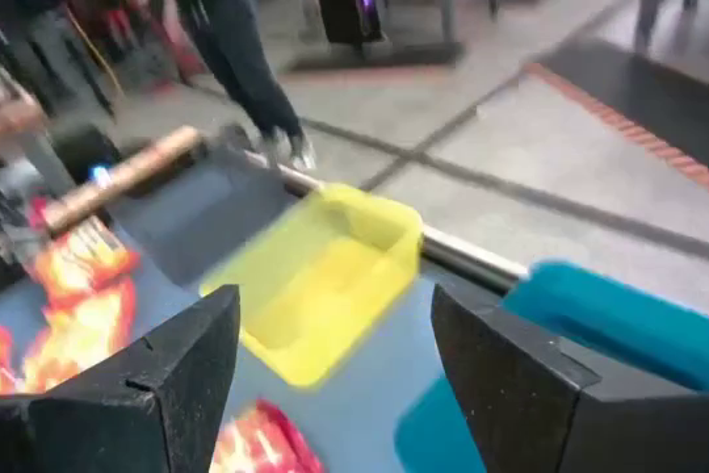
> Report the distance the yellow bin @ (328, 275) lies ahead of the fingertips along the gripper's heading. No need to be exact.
31 cm
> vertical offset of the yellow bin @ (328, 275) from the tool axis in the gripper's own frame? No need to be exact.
14 cm down
